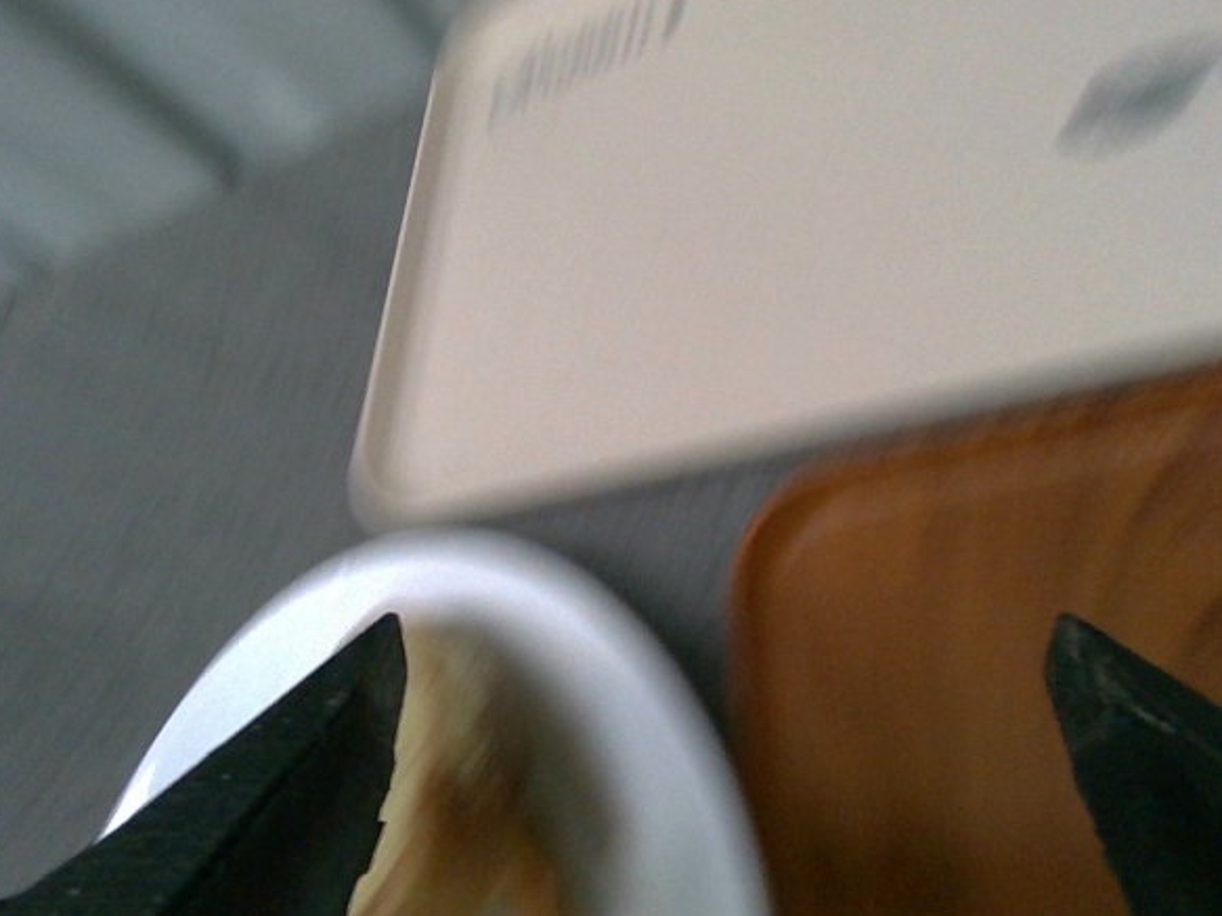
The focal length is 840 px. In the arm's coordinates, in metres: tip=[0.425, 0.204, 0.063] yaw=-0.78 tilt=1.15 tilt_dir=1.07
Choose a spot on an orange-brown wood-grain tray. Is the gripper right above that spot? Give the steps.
Orange-brown wood-grain tray: at (904, 579)
Where the gripper would land: (926, 770)
Error right in the picture ~ 0.002 m
Error up in the picture ~ 0.040 m
Picture right, in the arm's axes = (cos(yaw), sin(yaw)) = (cos(-0.78), sin(-0.78)) = (0.711, -0.703)
Picture up, in the arm's axes = (-sin(yaw), cos(yaw)) = (0.703, 0.711)
Move = error right * picture right + error up * picture up = 0.002 * (0.711, -0.703) + 0.040 * (0.703, 0.711) = (0.030, 0.027) m
Goal = tip + move = (0.425, 0.204) + (0.030, 0.027) = (0.455, 0.231) m
Length of the move = sqrt(0.030**2 + 0.027**2) = 0.040 m
Lined up (within 0.02 m)? 0.040 >= 0.02, so no
